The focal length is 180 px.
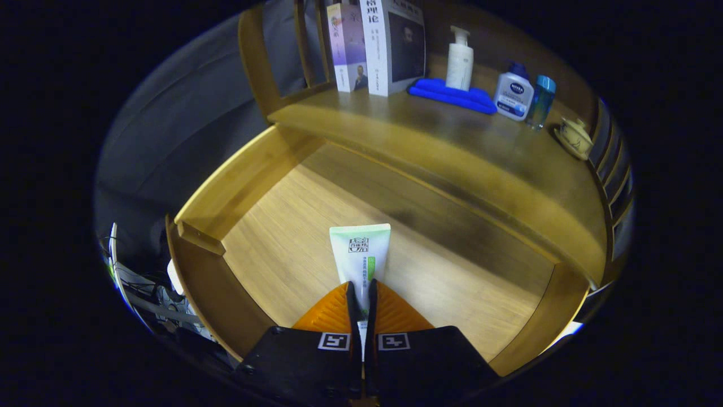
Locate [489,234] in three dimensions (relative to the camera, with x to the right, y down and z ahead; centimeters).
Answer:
(17.4, 3.7, 21.5)

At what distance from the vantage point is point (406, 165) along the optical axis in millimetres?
134

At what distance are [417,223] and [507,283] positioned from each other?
0.543ft

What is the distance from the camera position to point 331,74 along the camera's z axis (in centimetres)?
24.7

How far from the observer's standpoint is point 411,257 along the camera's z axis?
8.33 inches

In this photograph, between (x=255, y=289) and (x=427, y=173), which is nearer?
(x=427, y=173)

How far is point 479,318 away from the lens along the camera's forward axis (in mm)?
157

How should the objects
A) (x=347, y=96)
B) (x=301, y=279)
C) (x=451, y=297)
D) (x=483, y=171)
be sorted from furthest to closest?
(x=347, y=96) → (x=301, y=279) → (x=451, y=297) → (x=483, y=171)

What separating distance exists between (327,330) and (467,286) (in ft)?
0.60

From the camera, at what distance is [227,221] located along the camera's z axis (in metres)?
0.24

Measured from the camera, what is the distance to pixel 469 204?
0.12 m

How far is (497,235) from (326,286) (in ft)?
0.80

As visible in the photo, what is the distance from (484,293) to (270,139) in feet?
1.26

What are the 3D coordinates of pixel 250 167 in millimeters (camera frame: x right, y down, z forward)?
(-173, -76, 234)

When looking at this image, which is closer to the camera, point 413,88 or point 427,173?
point 427,173

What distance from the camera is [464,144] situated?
146 millimetres

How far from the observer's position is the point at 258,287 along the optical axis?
0.20m
